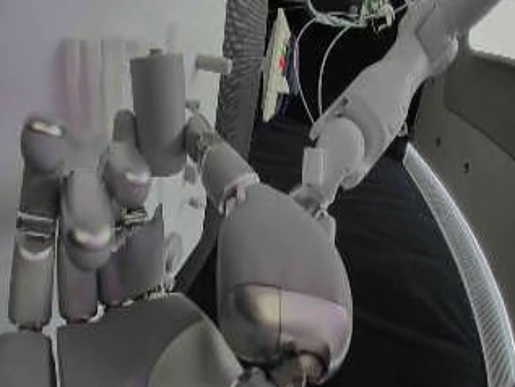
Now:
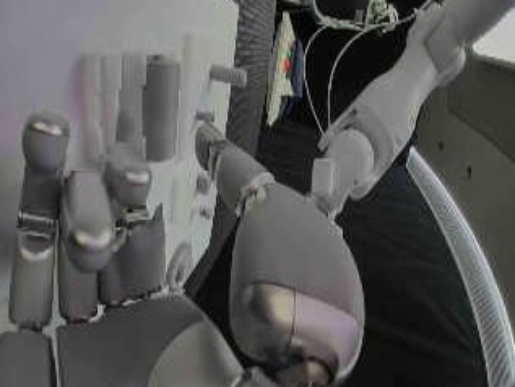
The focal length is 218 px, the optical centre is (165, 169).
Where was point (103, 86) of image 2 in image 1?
[87, 70]
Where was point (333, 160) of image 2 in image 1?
[324, 149]
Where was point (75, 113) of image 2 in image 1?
[60, 93]
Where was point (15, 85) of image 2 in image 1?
[4, 66]
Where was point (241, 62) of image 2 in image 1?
[232, 55]
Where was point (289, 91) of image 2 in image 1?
[286, 89]
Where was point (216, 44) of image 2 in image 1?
[203, 35]
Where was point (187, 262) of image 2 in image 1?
[177, 252]
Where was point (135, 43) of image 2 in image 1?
[119, 30]
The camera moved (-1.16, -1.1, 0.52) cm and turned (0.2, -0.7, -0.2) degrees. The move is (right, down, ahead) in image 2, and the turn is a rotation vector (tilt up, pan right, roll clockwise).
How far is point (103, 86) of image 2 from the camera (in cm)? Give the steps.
Match in image 1: (87, 70)
Lens distortion: too large to triangulate
Depth ≈ 13.2 cm
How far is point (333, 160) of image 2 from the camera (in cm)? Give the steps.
Match in image 1: (324, 149)
Lens distortion: too large to triangulate
Depth ≈ 28.3 cm
